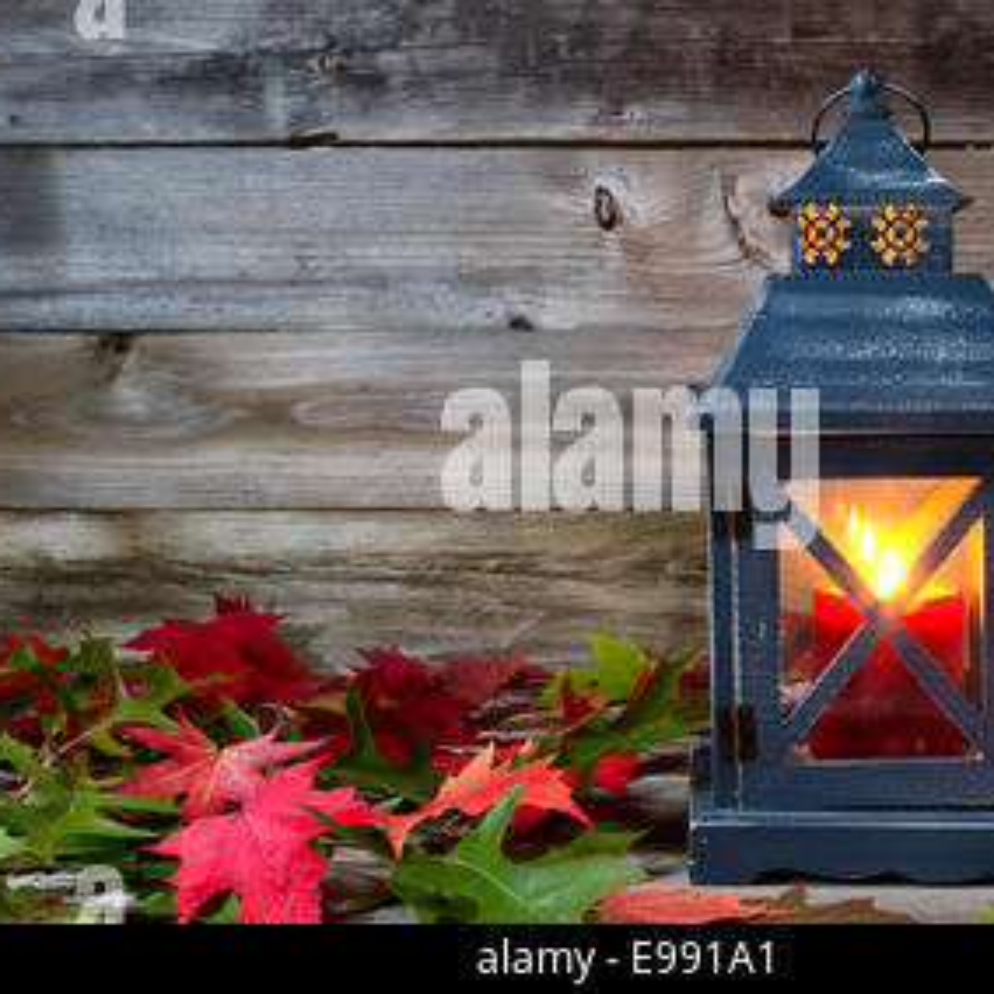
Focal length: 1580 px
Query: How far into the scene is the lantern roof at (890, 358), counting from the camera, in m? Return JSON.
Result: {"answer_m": 0.598}
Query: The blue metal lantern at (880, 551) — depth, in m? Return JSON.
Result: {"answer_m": 0.608}
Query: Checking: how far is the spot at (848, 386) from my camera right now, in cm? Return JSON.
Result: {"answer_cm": 58.9}
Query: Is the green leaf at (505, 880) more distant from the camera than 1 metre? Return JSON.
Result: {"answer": false}
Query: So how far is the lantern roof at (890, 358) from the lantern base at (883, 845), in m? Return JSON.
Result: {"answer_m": 0.183}
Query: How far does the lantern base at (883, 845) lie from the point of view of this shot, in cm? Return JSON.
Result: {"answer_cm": 59.3}
